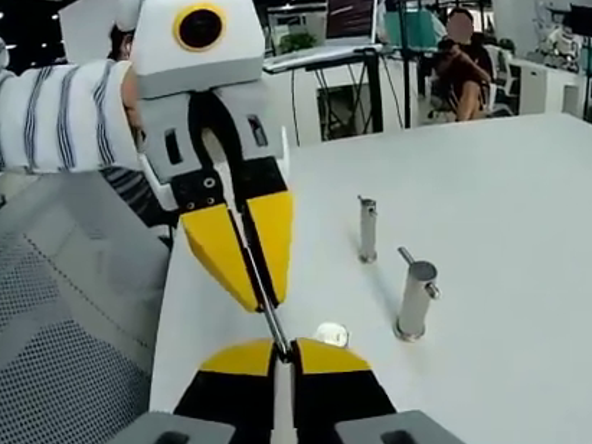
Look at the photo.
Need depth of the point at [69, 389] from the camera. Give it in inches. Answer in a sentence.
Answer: The camera is separated from the point at [69, 389] by 6.1 in.
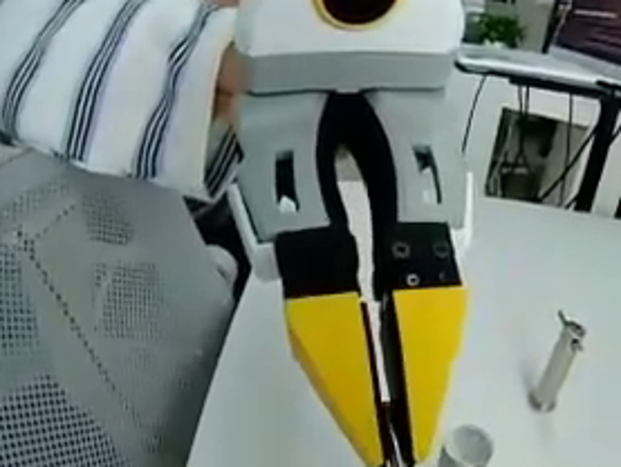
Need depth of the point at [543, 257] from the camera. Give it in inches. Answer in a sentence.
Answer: The camera is separated from the point at [543, 257] by 17.0 in.
